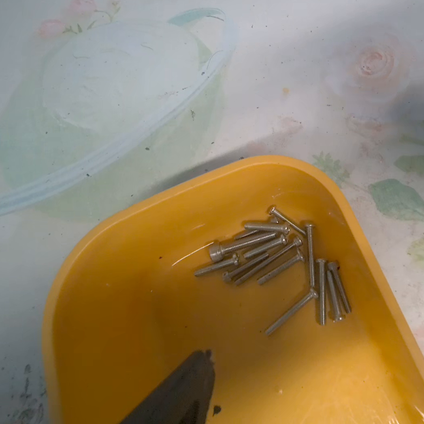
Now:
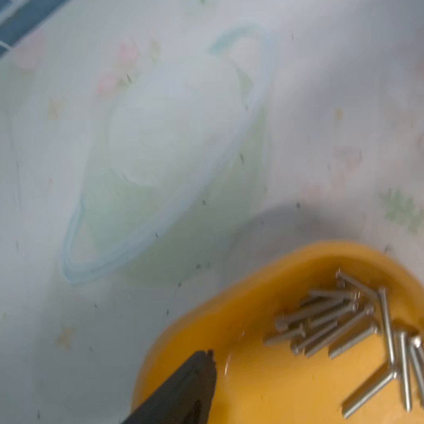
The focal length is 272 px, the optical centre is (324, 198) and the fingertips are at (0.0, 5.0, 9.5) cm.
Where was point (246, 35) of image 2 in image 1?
[211, 16]
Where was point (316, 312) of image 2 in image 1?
[249, 243]
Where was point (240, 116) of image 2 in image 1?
[195, 79]
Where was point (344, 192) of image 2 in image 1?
[284, 150]
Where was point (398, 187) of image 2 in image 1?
[328, 151]
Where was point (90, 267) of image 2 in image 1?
out of view
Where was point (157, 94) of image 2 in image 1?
[109, 47]
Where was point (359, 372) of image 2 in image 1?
[283, 297]
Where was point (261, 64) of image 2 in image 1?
[222, 42]
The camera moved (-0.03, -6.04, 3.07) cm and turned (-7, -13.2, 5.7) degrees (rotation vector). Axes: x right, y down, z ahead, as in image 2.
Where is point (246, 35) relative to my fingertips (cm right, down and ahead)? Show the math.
Match in image 1: (211, 16)
Lens distortion: small, but non-square pixels can throw off triangulation
Depth: about 24.2 cm
Right of the camera: about -6.9 cm
Down from the camera: about -13.5 cm
From the fingertips = (right, down, depth) - fingertips = (-6.9, -13.5, 24.2) - (0.0, 5.0, 9.5) = (-6.9, -18.5, 14.7) cm
Between the fingers? no
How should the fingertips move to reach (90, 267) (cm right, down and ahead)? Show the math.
Match in image 1: out of view, so can't triangulate
Depth: about 24.1 cm
Right of the camera: about -20.8 cm
Down from the camera: about 5.7 cm
From the fingertips = (right, down, depth) - fingertips = (-20.8, 5.7, 24.1) - (0.0, 5.0, 9.5) = (-20.8, 0.7, 14.6) cm
Between the fingers? no
